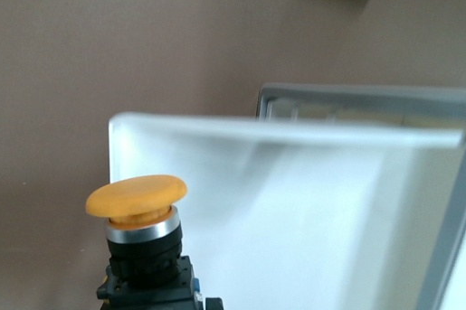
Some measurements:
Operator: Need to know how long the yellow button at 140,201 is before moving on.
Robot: ~3.8 centimetres
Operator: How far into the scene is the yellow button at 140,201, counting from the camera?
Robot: ~12.8 centimetres
